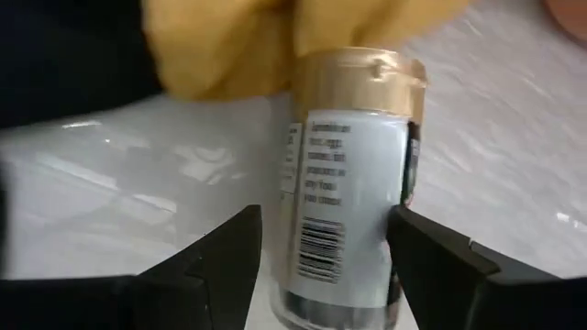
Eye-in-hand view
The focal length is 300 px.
### relative position of the tan cap near (361, 78) wrt fingertips in gripper coords
A rough figure will do. Don't use digits.
Right by one centimetre, up by five centimetres, forward by two centimetres

